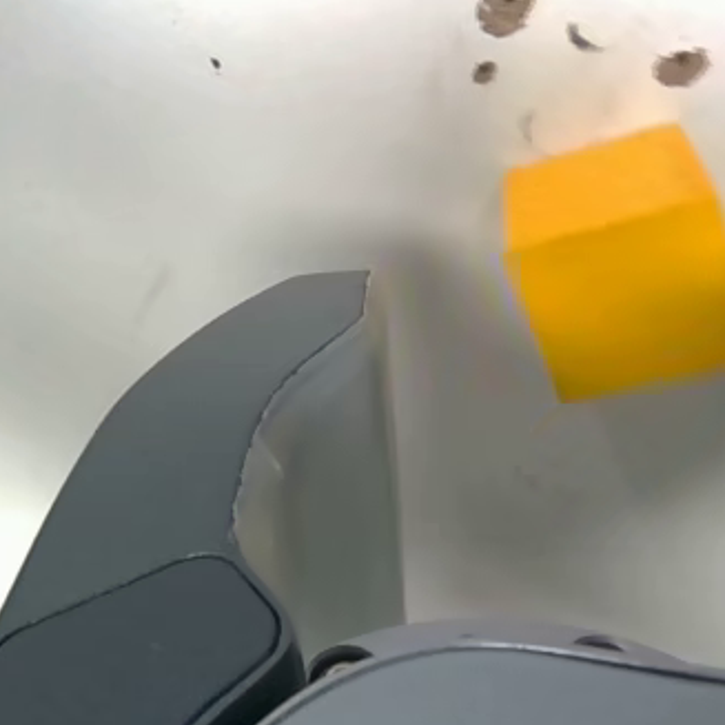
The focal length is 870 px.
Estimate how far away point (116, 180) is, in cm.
21.3
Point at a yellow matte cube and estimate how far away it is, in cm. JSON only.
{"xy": [617, 258], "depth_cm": 16.5}
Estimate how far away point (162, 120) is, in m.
0.203
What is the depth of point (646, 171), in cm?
17.5
